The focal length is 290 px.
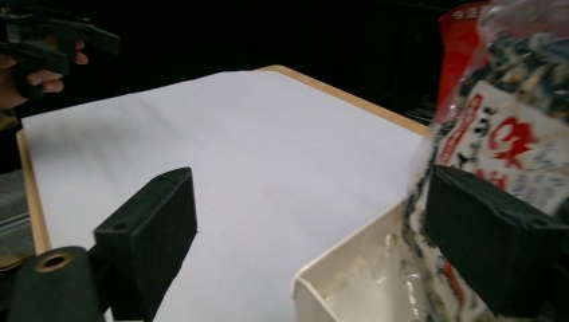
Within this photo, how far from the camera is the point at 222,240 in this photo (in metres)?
0.30

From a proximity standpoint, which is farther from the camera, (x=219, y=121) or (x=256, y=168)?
(x=219, y=121)

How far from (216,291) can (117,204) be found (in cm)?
17.4

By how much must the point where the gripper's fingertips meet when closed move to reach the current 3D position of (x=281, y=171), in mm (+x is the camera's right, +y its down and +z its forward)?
(-13, 7, 288)

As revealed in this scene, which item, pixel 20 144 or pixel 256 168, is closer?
pixel 256 168

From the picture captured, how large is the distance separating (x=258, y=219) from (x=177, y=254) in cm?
25.2

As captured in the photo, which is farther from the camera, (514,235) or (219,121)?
(219,121)

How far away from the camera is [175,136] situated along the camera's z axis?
466 millimetres

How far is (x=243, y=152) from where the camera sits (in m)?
0.43

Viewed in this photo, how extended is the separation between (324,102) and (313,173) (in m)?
0.23

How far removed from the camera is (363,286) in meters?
0.26

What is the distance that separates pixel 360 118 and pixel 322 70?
3.991ft

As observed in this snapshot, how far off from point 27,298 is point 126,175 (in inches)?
14.93

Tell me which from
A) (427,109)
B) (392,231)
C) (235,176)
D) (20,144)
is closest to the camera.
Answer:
(392,231)

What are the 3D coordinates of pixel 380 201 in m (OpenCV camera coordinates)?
(0.117, 0.050, 0.354)

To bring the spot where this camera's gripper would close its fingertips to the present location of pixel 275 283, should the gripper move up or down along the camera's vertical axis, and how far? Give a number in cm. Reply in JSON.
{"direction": "down", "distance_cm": 10.5}

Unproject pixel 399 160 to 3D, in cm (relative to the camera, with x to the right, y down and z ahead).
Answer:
(16.8, -0.1, 42.5)

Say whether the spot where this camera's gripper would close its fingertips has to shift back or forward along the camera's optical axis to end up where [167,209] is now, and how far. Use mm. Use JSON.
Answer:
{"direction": "back", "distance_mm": 39}

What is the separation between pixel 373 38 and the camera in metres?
1.53

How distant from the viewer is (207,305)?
9.80 inches

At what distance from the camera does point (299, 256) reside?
289mm

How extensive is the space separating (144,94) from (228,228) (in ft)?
1.34

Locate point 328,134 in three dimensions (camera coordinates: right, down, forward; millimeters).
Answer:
(72, -43, 478)

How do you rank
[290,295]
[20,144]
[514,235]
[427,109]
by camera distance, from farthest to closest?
1. [427,109]
2. [20,144]
3. [290,295]
4. [514,235]

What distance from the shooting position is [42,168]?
1.298ft

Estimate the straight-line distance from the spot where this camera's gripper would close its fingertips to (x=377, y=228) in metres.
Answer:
0.18

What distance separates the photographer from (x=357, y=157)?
42.9cm
